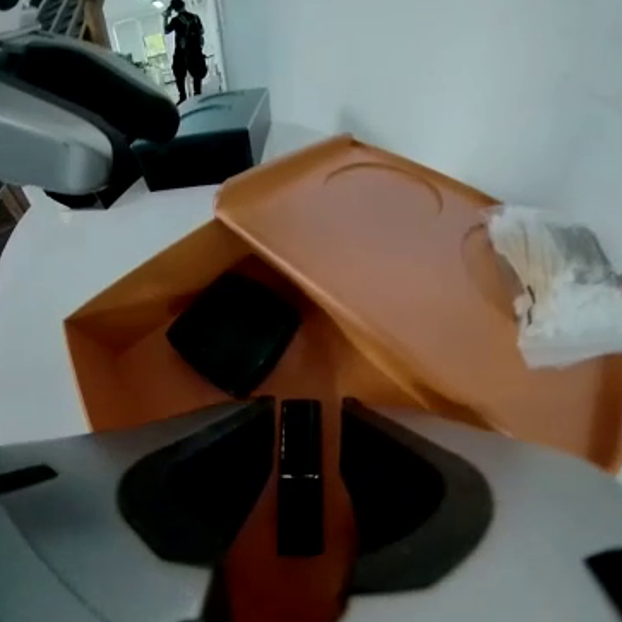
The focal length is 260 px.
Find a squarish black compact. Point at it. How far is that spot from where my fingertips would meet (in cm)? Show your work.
Where the fingertips would meet: pixel (289, 399), depth ≈ 10.7 cm
Squarish black compact: pixel (237, 329), depth ≈ 15.1 cm
Forward = object depth - fingertip depth = 15.1 - 10.7 = 4.4 cm
Right of the fingertips ≈ -3.4 cm
Down from the fingertips ≈ -2.1 cm
Total distance = √(forward² + right² + down²) = √(4.4² + (-3.4)² + (-2.1)²) = 5.9 cm
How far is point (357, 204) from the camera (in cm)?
15.9
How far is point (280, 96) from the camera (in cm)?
86.9
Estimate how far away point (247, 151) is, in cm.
28.1
